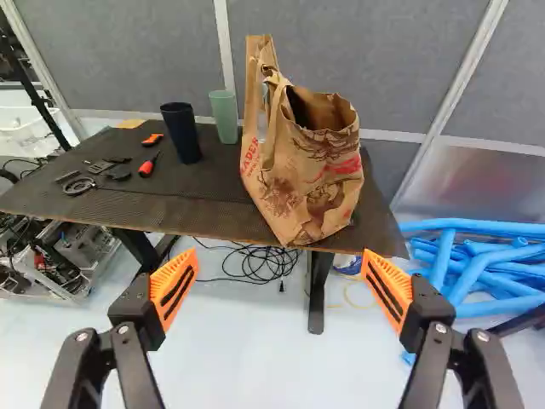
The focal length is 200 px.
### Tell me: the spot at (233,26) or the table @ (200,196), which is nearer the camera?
The table @ (200,196) is in front.

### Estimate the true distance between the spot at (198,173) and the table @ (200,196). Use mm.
roughly 115 mm

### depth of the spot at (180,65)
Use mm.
Depth: 800 mm.

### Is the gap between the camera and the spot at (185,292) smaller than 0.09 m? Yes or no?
no

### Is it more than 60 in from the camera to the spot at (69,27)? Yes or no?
no

